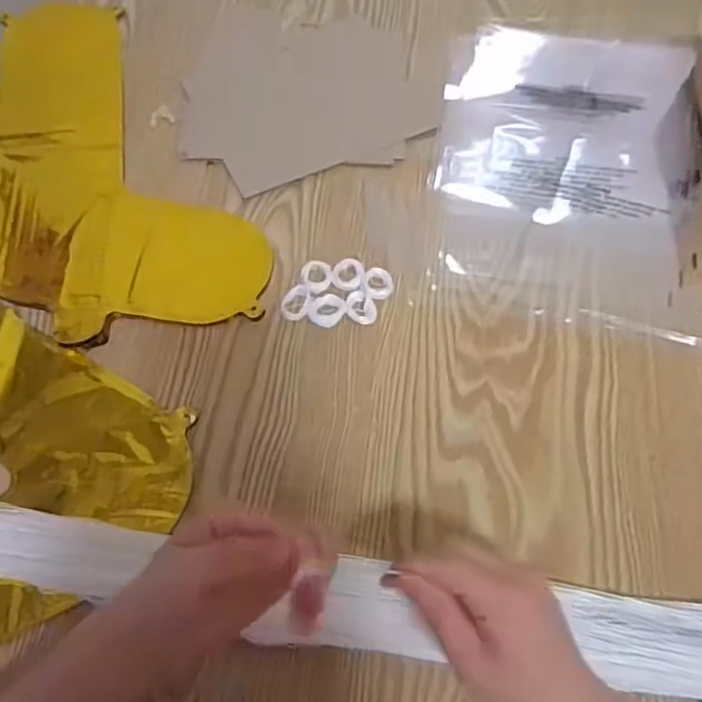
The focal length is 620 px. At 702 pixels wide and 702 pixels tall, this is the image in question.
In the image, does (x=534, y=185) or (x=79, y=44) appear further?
(x=79, y=44)

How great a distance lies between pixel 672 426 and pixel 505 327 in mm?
133

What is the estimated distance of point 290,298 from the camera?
0.489 metres

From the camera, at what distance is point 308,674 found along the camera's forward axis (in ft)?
1.178

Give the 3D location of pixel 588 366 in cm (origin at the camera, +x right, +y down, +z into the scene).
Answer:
(17.4, 1.3, 47.9)

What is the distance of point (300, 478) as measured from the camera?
42.2 cm

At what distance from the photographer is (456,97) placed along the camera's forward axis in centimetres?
61.1

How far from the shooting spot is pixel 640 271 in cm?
52.3

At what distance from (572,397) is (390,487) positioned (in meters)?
0.151

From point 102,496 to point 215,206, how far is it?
27.2 centimetres

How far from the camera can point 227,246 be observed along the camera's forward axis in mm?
521

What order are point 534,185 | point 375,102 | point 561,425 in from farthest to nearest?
point 375,102
point 534,185
point 561,425

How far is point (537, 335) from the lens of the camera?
0.491 m

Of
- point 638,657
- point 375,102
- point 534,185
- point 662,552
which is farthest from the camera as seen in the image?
point 375,102

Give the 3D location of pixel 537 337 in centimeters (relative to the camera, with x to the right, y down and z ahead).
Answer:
(14.0, -0.8, 49.0)

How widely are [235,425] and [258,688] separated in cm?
17.7

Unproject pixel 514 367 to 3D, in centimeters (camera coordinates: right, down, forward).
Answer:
(12.0, 1.4, 47.5)

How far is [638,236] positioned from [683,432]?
0.564 feet

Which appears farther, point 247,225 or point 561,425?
point 247,225

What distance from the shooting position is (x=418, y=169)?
0.565 metres

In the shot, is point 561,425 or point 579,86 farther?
point 579,86

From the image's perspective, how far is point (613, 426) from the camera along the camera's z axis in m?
0.455

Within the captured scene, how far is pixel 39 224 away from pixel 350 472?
0.344 meters
